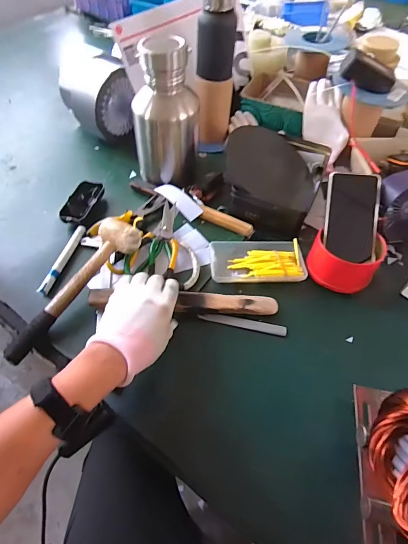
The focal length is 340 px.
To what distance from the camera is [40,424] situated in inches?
12.67

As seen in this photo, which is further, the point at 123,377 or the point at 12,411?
the point at 123,377

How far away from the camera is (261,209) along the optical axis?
60.4cm

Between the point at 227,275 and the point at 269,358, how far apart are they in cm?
14.5

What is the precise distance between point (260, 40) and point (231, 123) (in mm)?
249

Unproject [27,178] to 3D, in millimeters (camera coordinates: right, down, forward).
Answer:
(-374, -197, 711)

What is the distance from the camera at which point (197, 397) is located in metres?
0.460

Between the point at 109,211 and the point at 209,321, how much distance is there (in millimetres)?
325

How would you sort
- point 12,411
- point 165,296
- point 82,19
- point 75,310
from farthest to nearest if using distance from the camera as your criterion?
point 82,19
point 75,310
point 165,296
point 12,411

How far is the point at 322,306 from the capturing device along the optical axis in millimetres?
535

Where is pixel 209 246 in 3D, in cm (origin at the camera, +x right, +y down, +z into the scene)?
(0.9, -4.2, 58.0)

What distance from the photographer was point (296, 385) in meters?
0.483

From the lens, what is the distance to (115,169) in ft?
2.436

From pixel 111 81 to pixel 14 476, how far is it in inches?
27.57

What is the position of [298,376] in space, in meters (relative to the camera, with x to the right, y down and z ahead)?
(0.132, 0.148, 0.486)

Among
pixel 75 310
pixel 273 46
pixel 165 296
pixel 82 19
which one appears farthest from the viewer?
pixel 82 19

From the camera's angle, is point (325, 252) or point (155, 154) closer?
point (325, 252)

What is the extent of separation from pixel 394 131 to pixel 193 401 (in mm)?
738

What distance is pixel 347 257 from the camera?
1.789ft

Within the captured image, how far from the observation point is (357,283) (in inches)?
21.50

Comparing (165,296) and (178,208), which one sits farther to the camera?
(178,208)

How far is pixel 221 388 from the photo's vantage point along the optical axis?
466mm

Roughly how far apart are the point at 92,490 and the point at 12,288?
0.334m
